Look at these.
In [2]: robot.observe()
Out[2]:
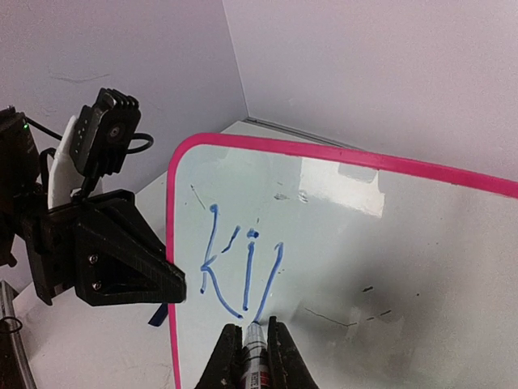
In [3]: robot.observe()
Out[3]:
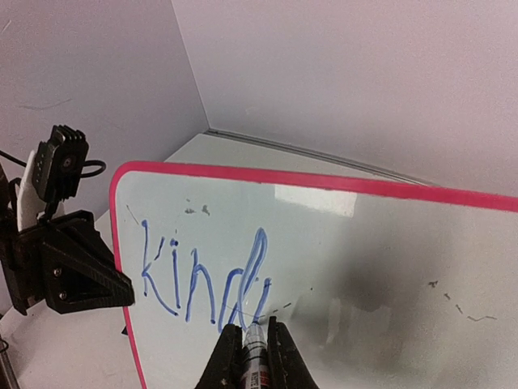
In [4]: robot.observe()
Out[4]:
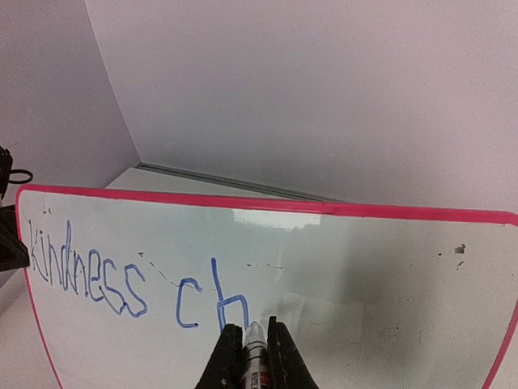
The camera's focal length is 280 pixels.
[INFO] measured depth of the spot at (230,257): 159 mm.
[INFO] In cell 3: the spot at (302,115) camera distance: 576 mm.
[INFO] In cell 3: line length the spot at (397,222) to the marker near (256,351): 75 mm.
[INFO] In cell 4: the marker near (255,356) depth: 70 mm.
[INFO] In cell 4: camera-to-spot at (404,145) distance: 414 mm.
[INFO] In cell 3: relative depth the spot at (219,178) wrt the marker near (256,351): 61 mm.
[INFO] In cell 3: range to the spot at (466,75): 310 mm.
